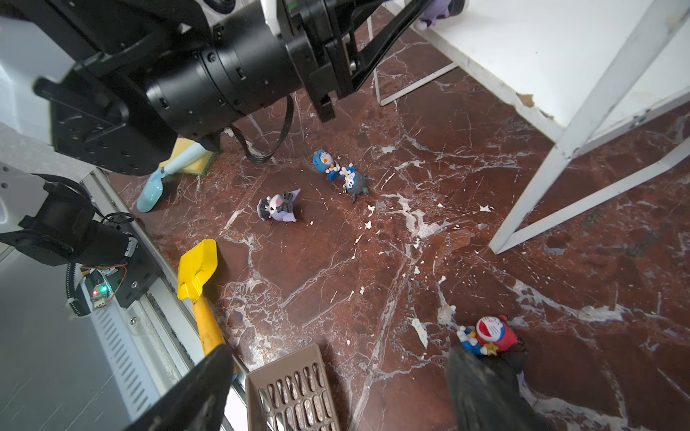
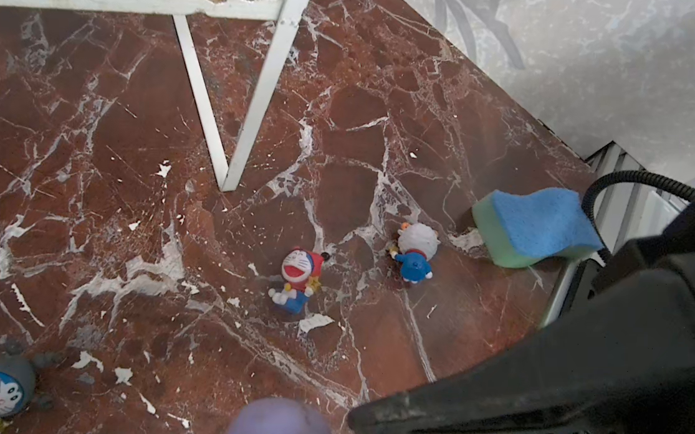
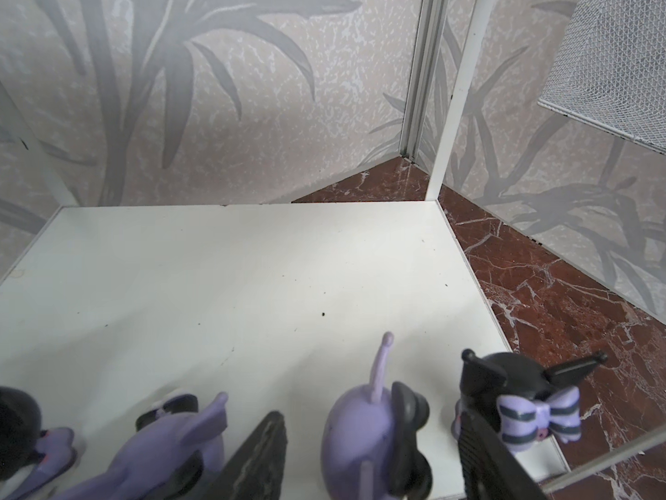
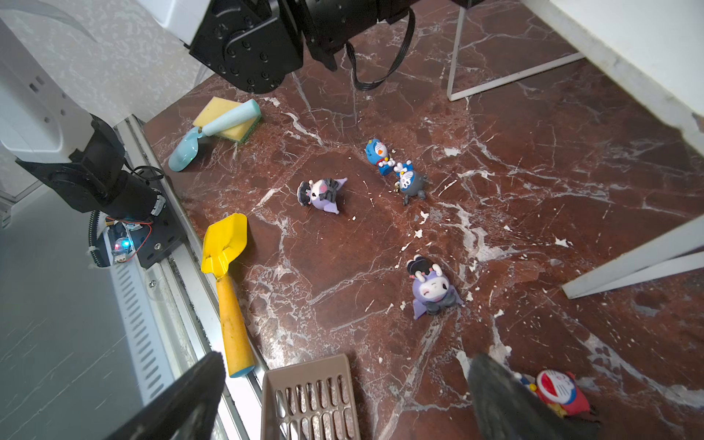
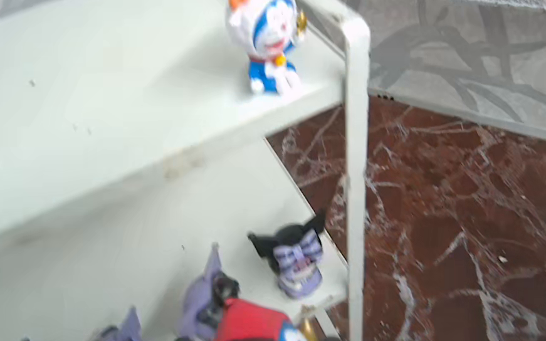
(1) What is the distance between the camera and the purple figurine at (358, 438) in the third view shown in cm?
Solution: 9.2 centimetres
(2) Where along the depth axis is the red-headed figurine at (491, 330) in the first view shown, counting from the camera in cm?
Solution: 21.8 centimetres
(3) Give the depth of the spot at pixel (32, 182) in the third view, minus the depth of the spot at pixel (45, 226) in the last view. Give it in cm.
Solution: 20.3 centimetres
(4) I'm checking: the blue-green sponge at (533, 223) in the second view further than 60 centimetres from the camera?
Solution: no
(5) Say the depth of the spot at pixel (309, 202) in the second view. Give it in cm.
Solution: 35.5 centimetres
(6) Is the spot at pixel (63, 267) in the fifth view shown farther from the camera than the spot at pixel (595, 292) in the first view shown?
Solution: yes
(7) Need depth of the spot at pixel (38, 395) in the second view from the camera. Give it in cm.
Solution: 20.7 centimetres
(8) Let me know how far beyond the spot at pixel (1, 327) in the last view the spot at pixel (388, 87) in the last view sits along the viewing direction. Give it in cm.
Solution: 42.6 centimetres
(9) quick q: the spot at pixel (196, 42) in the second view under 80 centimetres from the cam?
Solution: yes
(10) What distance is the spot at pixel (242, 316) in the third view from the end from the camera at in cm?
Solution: 18.8 centimetres
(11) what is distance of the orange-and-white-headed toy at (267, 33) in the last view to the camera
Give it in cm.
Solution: 16.2 centimetres
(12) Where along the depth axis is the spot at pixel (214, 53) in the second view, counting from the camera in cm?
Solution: 38.4 centimetres
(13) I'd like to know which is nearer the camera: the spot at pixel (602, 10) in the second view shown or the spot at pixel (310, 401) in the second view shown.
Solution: the spot at pixel (310, 401) in the second view shown
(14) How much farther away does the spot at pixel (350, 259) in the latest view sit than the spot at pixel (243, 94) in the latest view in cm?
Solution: 9.2 centimetres
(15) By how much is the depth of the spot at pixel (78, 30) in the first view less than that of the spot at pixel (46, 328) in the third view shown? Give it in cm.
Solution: 4.7 centimetres
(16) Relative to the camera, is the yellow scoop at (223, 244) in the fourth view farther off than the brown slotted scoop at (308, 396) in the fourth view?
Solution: yes
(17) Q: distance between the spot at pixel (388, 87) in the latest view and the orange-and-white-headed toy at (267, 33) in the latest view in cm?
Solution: 63.5 centimetres
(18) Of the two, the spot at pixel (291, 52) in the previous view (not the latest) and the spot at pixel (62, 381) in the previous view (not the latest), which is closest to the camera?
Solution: the spot at pixel (291, 52) in the previous view (not the latest)
